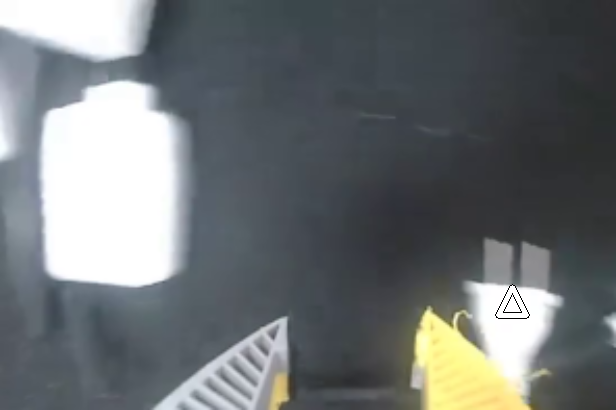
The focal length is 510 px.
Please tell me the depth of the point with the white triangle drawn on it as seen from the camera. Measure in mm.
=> Approximately 176 mm
